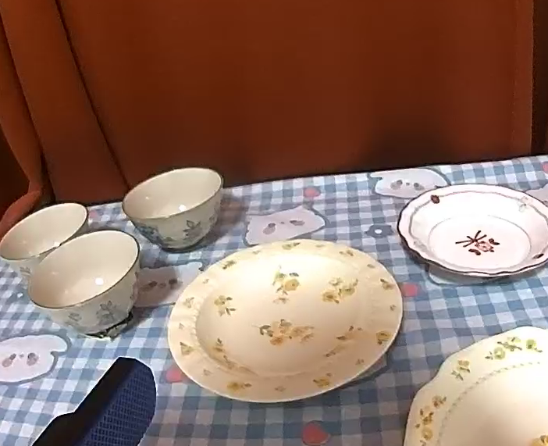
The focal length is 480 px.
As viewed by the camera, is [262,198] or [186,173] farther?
[262,198]

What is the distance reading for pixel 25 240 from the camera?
1.865ft

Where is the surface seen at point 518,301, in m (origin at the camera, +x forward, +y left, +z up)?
(0.408, -0.229, -0.076)

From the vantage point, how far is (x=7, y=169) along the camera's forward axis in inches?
28.81

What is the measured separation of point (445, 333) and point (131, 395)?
348 mm

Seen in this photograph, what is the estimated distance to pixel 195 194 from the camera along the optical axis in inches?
23.77

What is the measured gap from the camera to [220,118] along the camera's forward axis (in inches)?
25.28

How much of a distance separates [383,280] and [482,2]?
366 mm

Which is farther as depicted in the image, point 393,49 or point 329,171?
point 329,171

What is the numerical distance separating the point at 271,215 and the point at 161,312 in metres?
0.200

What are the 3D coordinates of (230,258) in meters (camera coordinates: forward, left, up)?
(0.489, 0.044, -0.036)

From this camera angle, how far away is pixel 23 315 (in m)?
0.522

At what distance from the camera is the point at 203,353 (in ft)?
1.266

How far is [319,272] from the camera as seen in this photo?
470 millimetres

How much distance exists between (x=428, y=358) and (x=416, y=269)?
0.124 metres

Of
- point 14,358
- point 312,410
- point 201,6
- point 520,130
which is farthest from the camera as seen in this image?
point 520,130

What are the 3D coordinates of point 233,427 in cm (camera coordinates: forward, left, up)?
(35.3, 3.6, -15.9)

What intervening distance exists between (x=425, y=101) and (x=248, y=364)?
41.0 cm

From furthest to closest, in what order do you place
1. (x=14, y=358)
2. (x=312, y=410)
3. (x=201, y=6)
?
(x=201, y=6) > (x=14, y=358) > (x=312, y=410)

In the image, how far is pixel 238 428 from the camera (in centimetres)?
35.2

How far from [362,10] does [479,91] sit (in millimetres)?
190

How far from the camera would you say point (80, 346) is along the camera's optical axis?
462 millimetres
